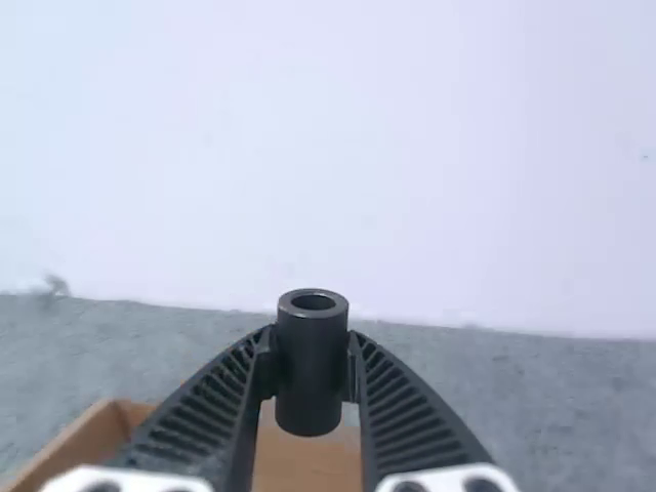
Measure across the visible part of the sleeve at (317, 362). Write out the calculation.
Physical size: about 1.6 cm
Edge pixels: (280, 362), (346, 362)
Size in pixels = 346 - 280 = 66 px
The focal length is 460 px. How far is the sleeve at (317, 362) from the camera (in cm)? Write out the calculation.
Distance = focal length * physical size / size in pixels = 460 * 1.6 / 66 = 11.2 cm
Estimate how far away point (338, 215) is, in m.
0.333
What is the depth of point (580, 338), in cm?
31.9
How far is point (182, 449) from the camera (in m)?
0.077
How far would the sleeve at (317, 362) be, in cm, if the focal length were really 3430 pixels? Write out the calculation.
Distance = focal length * physical size / size in pixels = 3430 * 1.6 / 66 = 83.2 cm
